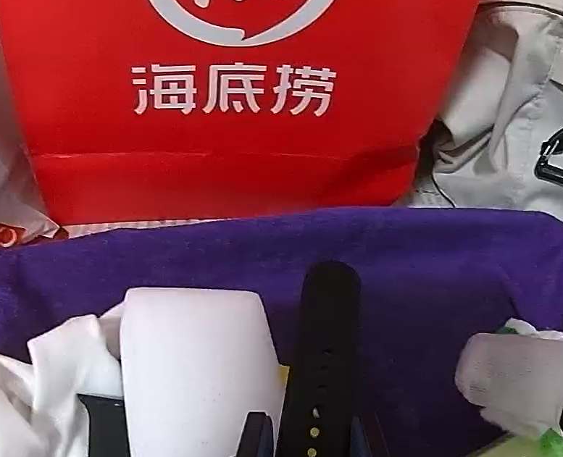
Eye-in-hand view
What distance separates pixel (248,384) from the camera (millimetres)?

127 mm

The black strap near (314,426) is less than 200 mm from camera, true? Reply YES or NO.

YES

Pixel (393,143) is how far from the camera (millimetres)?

243 mm

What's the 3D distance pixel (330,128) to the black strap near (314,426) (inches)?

6.2 in

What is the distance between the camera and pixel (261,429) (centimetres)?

10.3 cm

